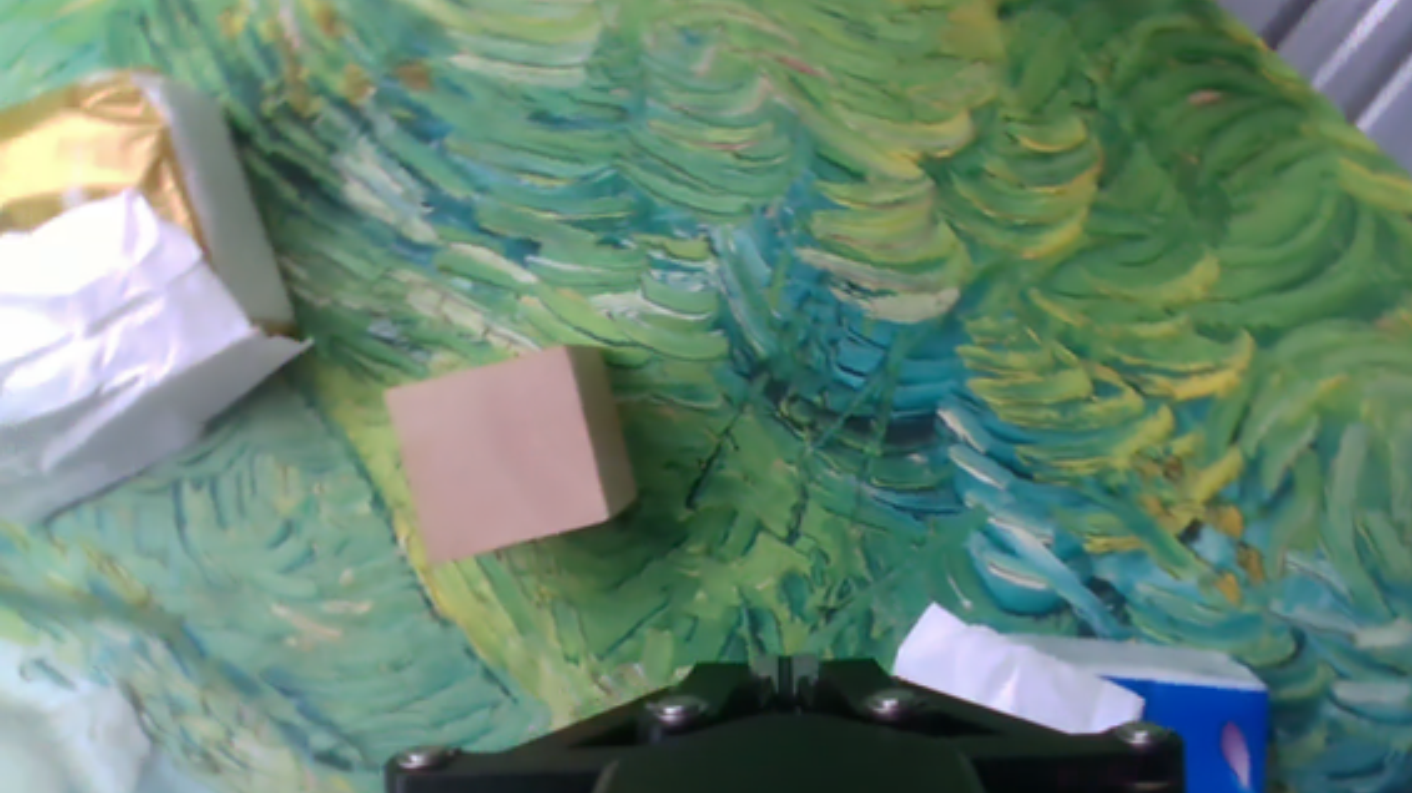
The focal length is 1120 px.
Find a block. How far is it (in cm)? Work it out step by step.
Position in the image: (512, 447)
Opposite edges: (409, 478), (619, 424)
Size in pixels = √((619 - 409)² + (478 - 424)²) = 217 px
Actual size ≈ 7.3 cm
Depth = focal length · actual size / size in pixels = 1120 · 7.3 / 217 = 37.7 cm
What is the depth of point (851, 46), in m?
0.420
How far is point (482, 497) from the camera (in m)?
0.361
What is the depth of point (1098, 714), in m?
0.368
